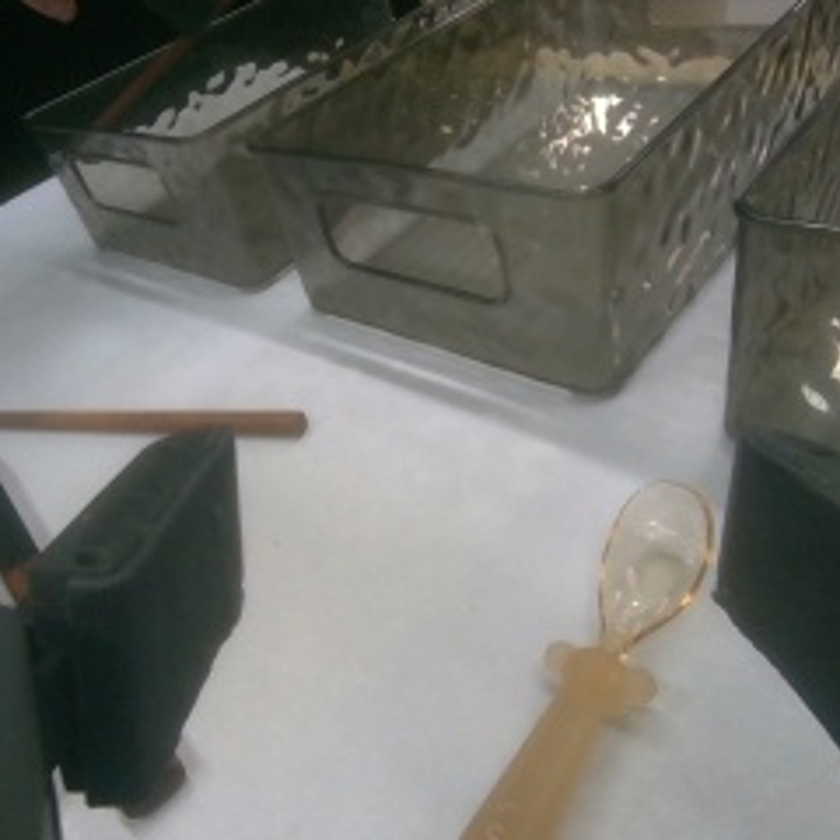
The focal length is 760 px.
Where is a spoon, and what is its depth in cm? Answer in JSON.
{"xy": [663, 547], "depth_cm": 21.0}
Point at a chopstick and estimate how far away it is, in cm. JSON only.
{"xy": [267, 425], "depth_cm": 28.0}
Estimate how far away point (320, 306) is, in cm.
33.3
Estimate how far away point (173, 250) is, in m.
0.384
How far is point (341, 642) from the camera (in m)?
0.209
